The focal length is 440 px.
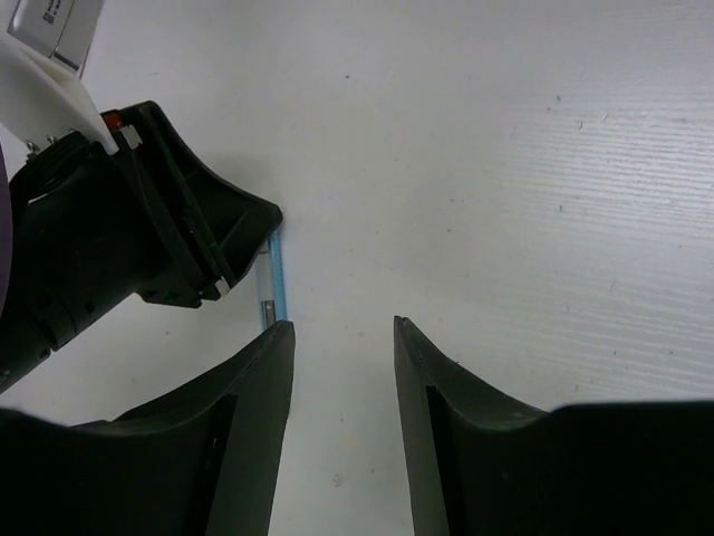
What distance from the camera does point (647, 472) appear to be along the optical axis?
0.099 ft

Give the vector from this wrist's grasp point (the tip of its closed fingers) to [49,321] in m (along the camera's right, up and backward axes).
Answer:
(-0.114, 0.000, -0.019)

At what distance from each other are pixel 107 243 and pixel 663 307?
0.255 m

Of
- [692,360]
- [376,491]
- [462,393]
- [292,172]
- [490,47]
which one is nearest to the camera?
[462,393]

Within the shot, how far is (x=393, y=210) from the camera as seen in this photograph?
27.0cm

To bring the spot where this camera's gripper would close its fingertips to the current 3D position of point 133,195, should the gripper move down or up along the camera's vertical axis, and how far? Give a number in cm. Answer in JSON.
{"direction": "up", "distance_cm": 5.2}

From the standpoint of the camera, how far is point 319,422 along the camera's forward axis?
288 millimetres

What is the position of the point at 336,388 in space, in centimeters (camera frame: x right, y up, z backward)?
(-1.5, -7.5, -28.3)

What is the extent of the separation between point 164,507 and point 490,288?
21.2 centimetres

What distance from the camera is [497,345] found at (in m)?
0.241

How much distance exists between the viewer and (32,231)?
16.8 cm

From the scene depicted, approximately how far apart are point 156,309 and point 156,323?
1.1 cm

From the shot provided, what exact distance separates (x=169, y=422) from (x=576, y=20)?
0.265 m

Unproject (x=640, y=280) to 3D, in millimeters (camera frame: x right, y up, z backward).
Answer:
(137, -5, -213)

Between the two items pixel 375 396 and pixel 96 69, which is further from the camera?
pixel 96 69

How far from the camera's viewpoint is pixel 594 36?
0.225 meters

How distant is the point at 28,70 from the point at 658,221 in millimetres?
273

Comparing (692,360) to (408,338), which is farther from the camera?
(692,360)

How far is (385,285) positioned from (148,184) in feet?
0.467

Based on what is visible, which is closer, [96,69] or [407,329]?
[407,329]

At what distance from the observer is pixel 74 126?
0.566 ft

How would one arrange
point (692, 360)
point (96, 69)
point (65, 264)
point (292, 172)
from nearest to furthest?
point (65, 264), point (692, 360), point (292, 172), point (96, 69)

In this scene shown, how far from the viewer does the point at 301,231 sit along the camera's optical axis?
0.978 feet

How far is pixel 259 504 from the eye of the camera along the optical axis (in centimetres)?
9.4

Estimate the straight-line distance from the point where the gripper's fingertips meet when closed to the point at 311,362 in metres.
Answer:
0.150

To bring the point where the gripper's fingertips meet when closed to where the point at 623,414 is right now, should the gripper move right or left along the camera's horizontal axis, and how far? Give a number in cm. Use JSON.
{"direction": "right", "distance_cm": 2.5}

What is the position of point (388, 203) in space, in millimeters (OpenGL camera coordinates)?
(18, 41, -271)
